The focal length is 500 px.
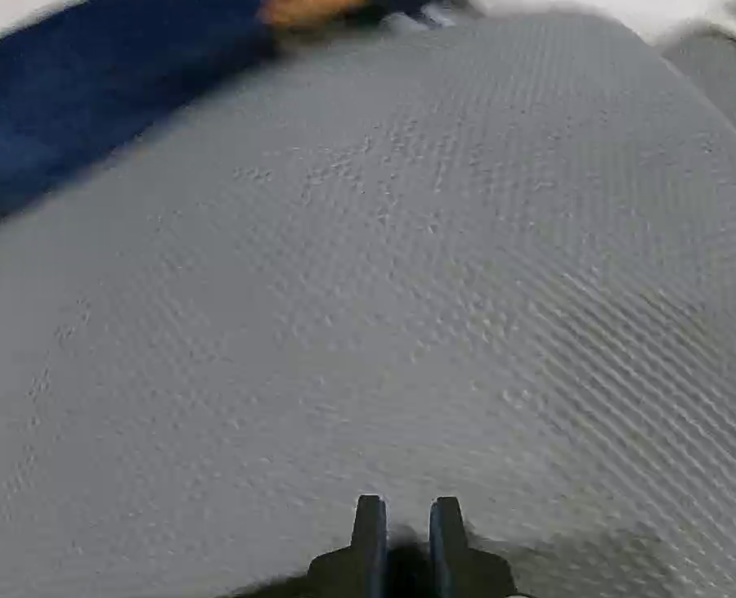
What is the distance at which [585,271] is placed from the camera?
0.177 m

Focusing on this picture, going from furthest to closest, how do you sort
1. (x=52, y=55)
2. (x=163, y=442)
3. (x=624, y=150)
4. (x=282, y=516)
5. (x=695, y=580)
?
(x=52, y=55) > (x=624, y=150) > (x=163, y=442) > (x=282, y=516) > (x=695, y=580)

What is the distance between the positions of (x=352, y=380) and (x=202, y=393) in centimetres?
6.0

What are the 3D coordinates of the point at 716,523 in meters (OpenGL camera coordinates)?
(0.108, -0.065, -0.118)

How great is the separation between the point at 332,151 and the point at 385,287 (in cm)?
9.0

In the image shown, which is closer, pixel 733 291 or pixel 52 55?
pixel 733 291

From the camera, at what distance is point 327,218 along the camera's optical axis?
0.219 meters

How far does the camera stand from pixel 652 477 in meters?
0.131

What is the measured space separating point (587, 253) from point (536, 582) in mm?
121

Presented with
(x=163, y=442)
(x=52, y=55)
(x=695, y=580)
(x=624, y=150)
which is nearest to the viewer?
(x=695, y=580)

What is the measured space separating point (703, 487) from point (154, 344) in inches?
8.50

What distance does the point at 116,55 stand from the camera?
10.99 inches

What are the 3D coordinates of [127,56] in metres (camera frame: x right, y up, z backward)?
(-0.157, 0.165, -0.280)

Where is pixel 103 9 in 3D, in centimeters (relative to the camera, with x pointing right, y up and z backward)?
(-19.0, 21.7, -28.6)

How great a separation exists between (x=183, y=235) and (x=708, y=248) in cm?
23.6

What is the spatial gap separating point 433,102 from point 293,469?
19.3 cm

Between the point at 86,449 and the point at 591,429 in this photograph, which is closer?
the point at 591,429

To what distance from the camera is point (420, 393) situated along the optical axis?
0.165 metres

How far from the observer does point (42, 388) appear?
0.210m

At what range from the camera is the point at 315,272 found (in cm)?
20.3

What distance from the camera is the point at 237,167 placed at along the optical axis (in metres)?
0.256

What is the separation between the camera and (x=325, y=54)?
305 mm

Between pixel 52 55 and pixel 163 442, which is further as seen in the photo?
pixel 52 55
